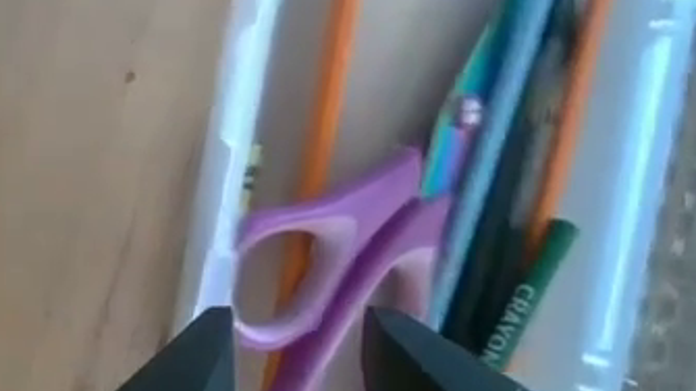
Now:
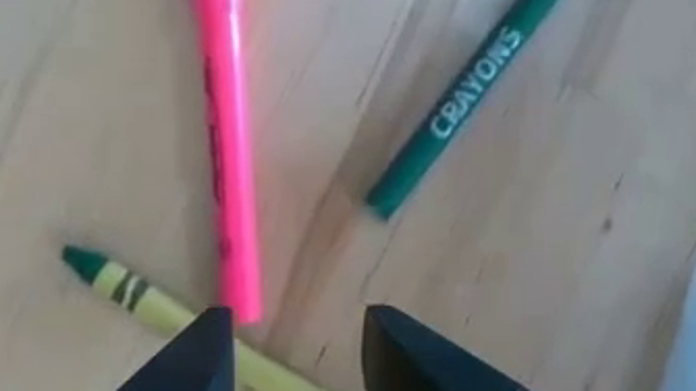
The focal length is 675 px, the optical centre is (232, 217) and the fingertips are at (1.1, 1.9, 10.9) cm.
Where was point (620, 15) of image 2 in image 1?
out of view
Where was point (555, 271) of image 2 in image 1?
[80, 125]
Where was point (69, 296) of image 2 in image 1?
out of view
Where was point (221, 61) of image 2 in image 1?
out of view
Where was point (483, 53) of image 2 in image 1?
out of view
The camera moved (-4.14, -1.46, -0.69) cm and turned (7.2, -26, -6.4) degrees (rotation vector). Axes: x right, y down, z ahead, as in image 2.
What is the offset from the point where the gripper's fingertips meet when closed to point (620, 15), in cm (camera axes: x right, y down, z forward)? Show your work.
Same point in image 1: out of view, so can't triangulate
Depth ≈ 16.7 cm
Right of the camera = (x − centre x) × depth ÷ focal length = (620 − 232) × 16.7 ÷ 675 = 9.6 cm
Down from the camera = (y − centre y) × depth ÷ focal length = (15 − 217) × 16.7 ÷ 675 = -5.0 cm
Offset = (right, down, depth) − fingertips = (9.6, -5.0, 16.7) − (1.1, 1.9, 10.9) = (8.5, -6.9, 5.8) cm
Is that point where the fingertips would close? no
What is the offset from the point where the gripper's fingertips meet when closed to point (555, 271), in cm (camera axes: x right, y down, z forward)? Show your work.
Same point in image 1: (80, 125)
Lens distortion: small
Without the rotation = (80, 125) rotated by (-7.2, 26, 6.4) degrees = (398, 213)
Shift in x = 398 − 555 = -157 px
Pixels from centre = 398 − 232 = 166 px
Depth = (focal length × move right − pixels from centre × move ahead) ÷ shift = (675 × (-4.14) − 166 × (-0.69)) ÷ (-157) = (-2794.5 − (-114.54)) ÷ (-157) = -2679.96 ÷ (-157) = 17.1 cm
Right of the camera = (x − centre x) × depth ÷ focal length = (555 − 232) × 17.1 ÷ 675 = 8.2 cm
Down from the camera = (y − centre y) × depth ÷ focal length = (271 − 217) × 17.1 ÷ 675 = 1.4 cm
Offset = (right, down, depth) − fingertips = (8.2, 1.4, 17.1) − (1.1, 1.9, 10.9) = (7.1, -0.5, 6.2) cm
Is that point where the fingertips would close? no
